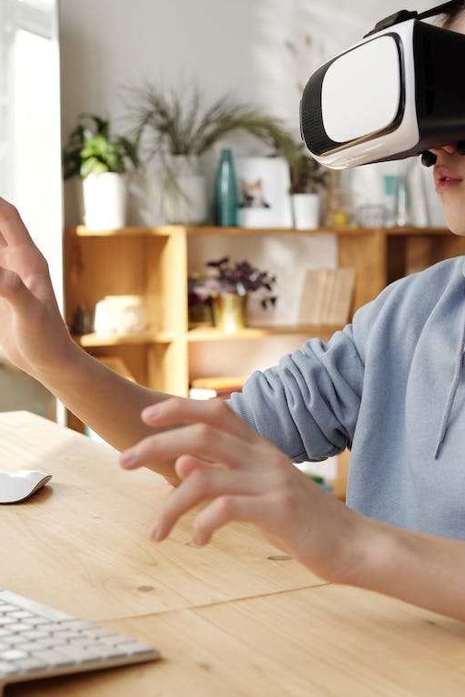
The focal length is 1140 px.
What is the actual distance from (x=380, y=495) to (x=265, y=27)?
2.95 m

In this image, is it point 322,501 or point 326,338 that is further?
point 326,338

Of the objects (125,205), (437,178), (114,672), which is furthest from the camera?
(125,205)

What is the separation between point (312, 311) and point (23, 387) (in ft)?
3.54

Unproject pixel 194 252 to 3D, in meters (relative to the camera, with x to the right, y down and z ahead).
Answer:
(-0.14, -0.34, 4.07)

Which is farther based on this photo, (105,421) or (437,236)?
(437,236)

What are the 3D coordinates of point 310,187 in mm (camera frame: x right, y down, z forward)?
(277, -566, 4052)

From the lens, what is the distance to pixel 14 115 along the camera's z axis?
358 cm

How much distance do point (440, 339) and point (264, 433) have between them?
28 cm

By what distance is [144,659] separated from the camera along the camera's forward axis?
821mm

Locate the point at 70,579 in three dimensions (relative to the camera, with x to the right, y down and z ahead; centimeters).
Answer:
(-15, 21, 105)

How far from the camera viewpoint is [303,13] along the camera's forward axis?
4.17 m

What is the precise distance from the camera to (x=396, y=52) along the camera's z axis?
112cm

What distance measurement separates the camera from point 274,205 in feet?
13.1

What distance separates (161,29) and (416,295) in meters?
2.68

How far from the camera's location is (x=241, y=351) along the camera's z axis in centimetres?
417

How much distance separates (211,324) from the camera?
3985mm

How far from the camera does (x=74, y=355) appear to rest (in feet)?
4.26

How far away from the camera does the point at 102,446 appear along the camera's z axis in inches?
68.1

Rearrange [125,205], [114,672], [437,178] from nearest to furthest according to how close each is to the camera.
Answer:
1. [114,672]
2. [437,178]
3. [125,205]

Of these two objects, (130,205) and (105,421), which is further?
(130,205)

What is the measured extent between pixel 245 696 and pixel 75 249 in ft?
10.6

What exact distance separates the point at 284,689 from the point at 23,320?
0.58 m
